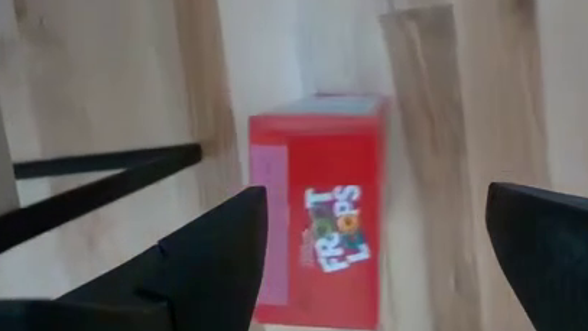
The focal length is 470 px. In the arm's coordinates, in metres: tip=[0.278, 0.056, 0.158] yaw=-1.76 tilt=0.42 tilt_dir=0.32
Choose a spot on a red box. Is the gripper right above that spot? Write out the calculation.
Red box: at (317, 138)
Spot straight below the gripper: (391, 187)
Offset right in the picture ≈ -0.023 m
Offset up in the picture ≈ 0.016 m
Picture right, in the arm's axes = (cos(yaw), sin(yaw)) = (cos(-1.76), sin(-1.76)) = (-0.188, -0.982)
Picture up, in the arm's axes = (-sin(yaw), cos(yaw)) = (0.982, -0.188)
Move = offset right × picture right + offset up × picture up = -0.023 × (-0.188, -0.982) + 0.016 × (0.982, -0.188) = (0.020, 0.020) m
New position = tip + move = (0.278, 0.056) + (0.020, 0.020) = (0.298, 0.076) m
Length of the move = √(0.020² + 0.020²) = 0.028 m
Lined up (within 0.02 m)? 0.028 ≥ 0.02, so no
